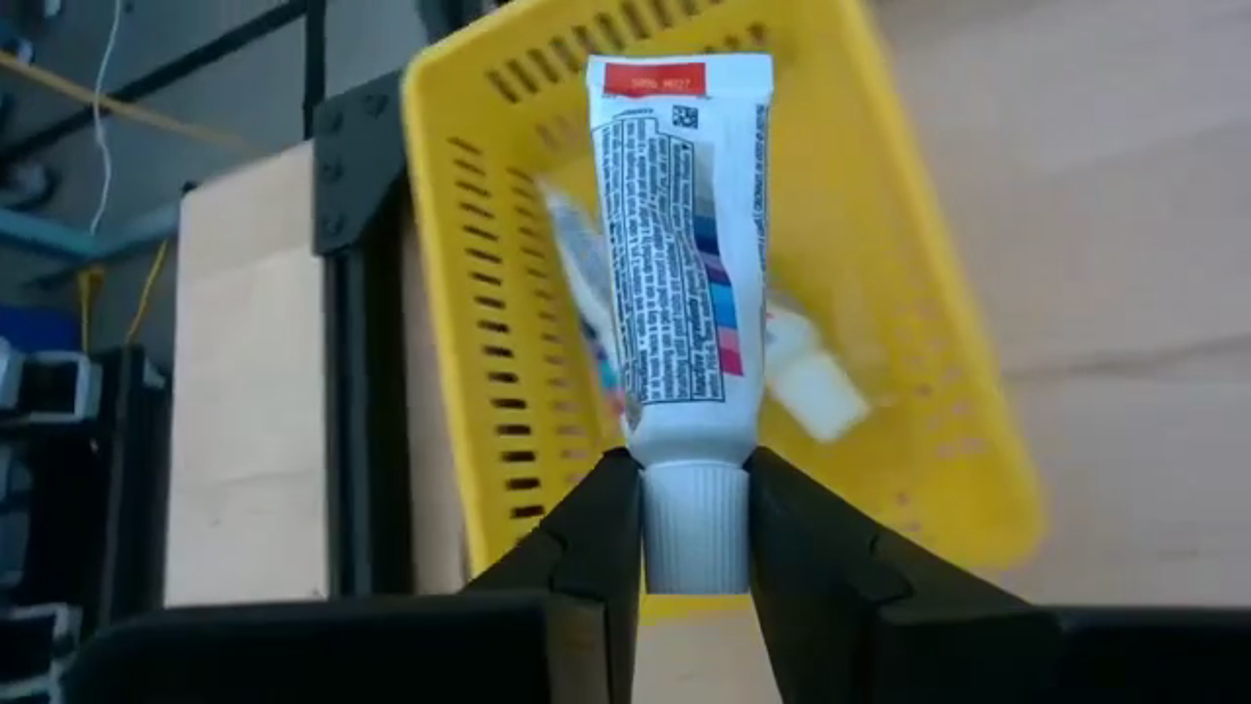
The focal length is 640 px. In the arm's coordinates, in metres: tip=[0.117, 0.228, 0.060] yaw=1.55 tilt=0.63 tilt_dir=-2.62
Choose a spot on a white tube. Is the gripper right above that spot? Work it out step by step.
White tube: pixel (681, 294)
Where the gripper would land: (689, 470)
Error right in the picture ≈ 0.004 m
Error up in the picture ≈ 0.026 m
Picture right, in the arm's axes = (cos(yaw), sin(yaw)) = (cos(1.55), sin(1.55)) = (0.021, 1.000)
Picture up, in the arm's axes = (-sin(yaw), cos(yaw)) = (-1.000, 0.021)
Move = error right * picture right + error up * picture up = 0.004 * (0.021, 1.000) + 0.026 * (-1.000, 0.021) = (-0.026, 0.005) m
Target = tip + move = (0.117, 0.228) + (-0.026, 0.005) = (0.091, 0.233) m
Distance to move = sqrt((-0.026)^2 + 0.005^2) = 0.026 m
Lined up (within 0.02 m)? 0.026 >= 0.02, so no
